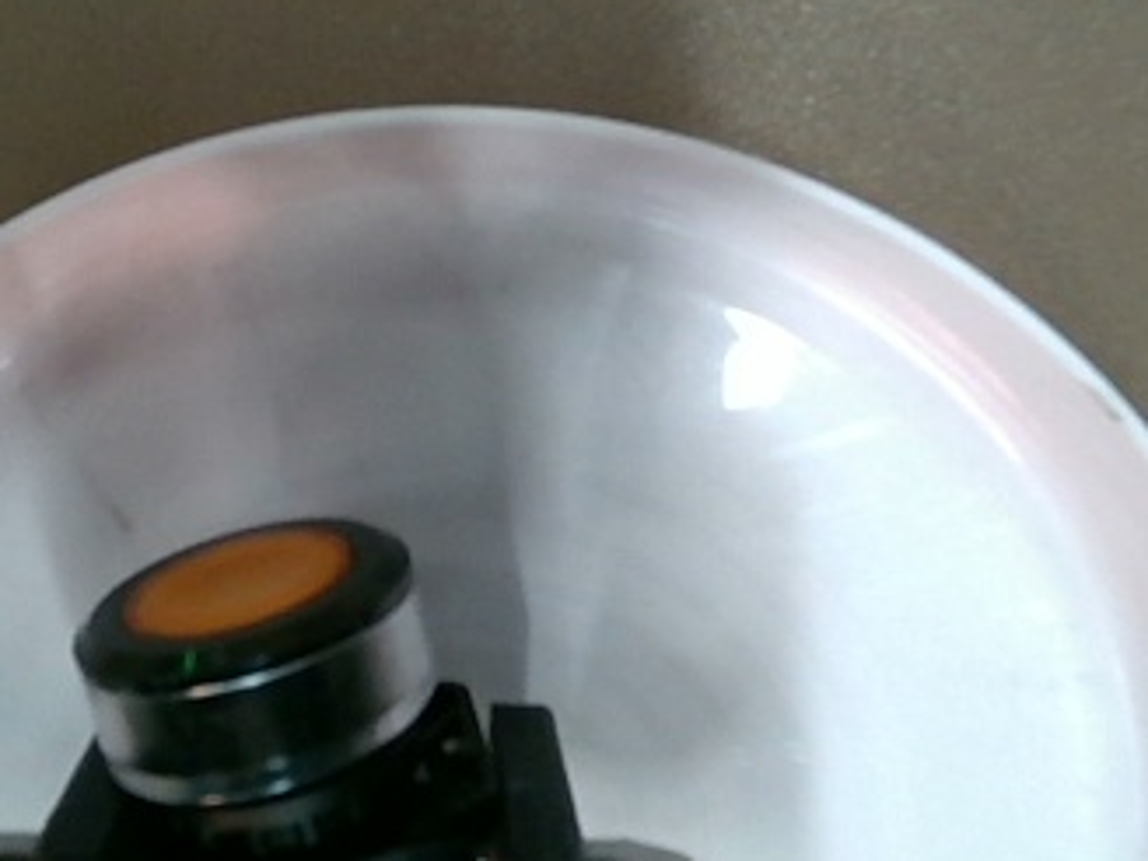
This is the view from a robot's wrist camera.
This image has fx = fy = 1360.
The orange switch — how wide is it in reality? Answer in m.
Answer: The physical width of the orange switch comes out to 0.033 m.
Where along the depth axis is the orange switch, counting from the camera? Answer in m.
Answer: Measured from the camera, the orange switch is 0.127 m away.
